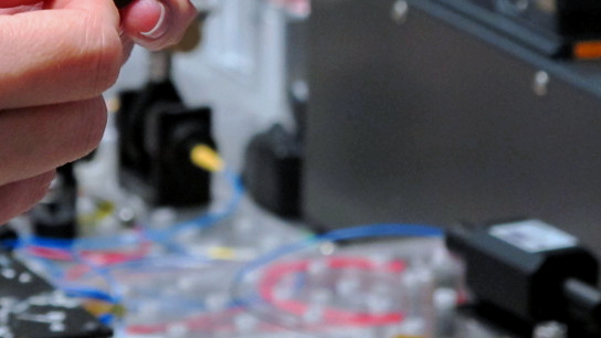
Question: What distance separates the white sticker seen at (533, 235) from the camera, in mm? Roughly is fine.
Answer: 862

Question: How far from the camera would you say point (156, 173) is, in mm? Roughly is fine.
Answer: 1119

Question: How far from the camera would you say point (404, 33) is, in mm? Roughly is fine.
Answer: 1045

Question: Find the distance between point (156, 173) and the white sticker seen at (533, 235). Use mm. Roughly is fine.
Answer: 313

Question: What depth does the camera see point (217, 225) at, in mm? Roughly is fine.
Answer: 1109

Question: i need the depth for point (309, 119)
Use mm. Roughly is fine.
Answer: 1133

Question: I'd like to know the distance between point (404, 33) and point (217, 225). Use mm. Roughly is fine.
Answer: 155

